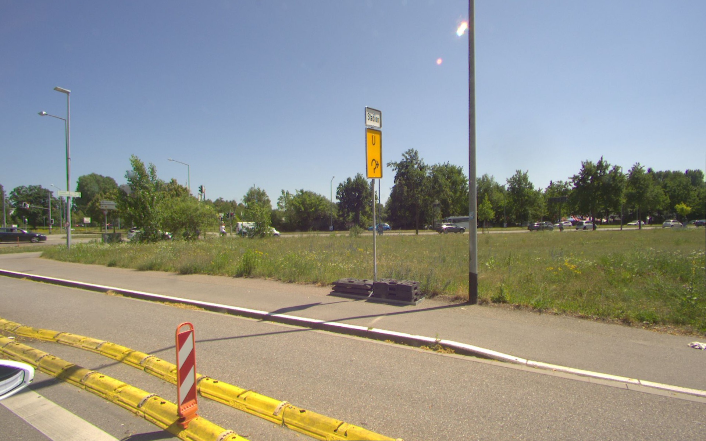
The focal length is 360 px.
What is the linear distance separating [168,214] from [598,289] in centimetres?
2581

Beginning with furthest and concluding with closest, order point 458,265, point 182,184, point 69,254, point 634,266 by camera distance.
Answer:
1. point 182,184
2. point 69,254
3. point 458,265
4. point 634,266

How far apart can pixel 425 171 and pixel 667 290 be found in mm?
40683

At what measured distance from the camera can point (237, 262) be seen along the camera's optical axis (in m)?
12.3

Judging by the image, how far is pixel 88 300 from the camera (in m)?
7.77

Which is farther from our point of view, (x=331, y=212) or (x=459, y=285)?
(x=331, y=212)

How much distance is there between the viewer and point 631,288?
7.31m

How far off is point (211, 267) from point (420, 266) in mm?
6387

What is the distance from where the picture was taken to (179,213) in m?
25.5

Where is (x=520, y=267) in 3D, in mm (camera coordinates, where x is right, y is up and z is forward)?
(5253, -1225, 11364)

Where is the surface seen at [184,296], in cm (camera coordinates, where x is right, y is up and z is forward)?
(-360, -140, 767)

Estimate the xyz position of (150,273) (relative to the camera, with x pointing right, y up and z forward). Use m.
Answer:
(-6.17, -1.35, 10.99)

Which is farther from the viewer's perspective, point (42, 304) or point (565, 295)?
point (42, 304)

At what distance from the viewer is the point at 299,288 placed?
812 centimetres

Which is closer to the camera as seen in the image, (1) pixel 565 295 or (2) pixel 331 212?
(1) pixel 565 295

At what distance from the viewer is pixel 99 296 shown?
327 inches

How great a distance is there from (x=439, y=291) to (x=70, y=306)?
7.28 m

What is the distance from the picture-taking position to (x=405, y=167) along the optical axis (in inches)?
1805

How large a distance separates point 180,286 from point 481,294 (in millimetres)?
6823

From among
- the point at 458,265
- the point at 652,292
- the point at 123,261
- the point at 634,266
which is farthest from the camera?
the point at 123,261

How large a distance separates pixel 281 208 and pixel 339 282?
64108 millimetres

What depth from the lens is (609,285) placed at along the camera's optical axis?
7271mm

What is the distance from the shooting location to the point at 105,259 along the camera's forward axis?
14.0m
